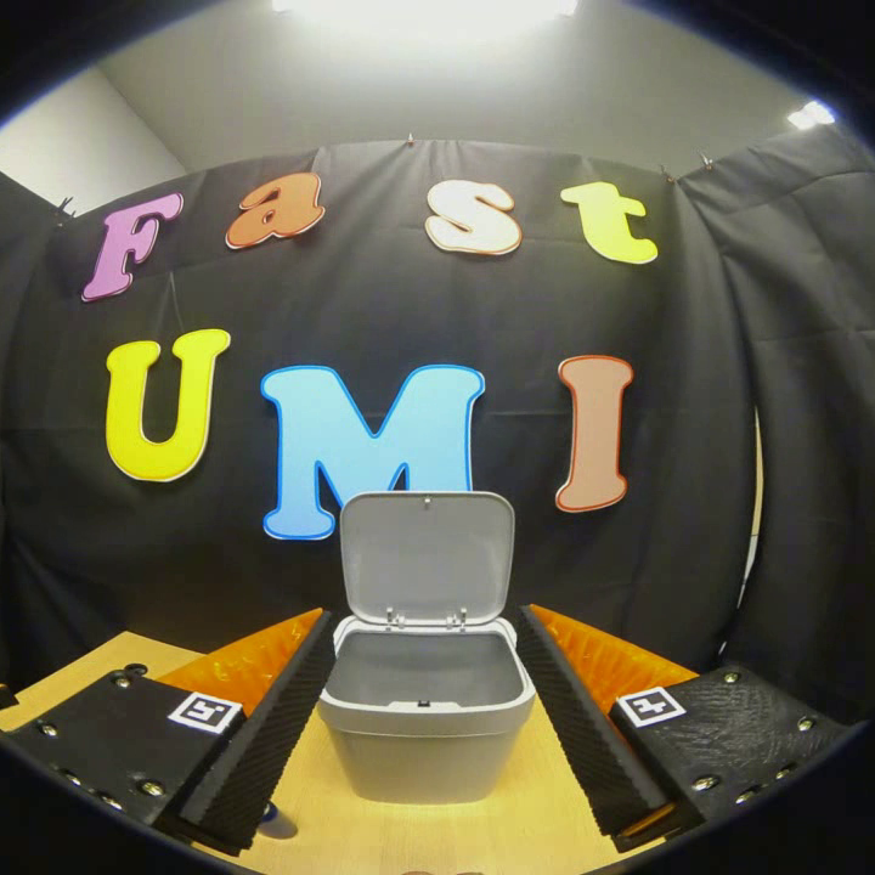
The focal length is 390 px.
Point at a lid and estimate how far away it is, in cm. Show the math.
Pixel: (425, 538)
Edge pixels: (343, 558), (511, 558)
Size in pixels = 511 − 343 = 168 px
Actual size ≈ 18.6 cm
Distance from the camera = focal length × actual size ÷ size in pixels = 390 × 18.6 ÷ 168 = 43.2 cm
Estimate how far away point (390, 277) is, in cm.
59.2
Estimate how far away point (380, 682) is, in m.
0.445
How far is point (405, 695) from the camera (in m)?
0.446
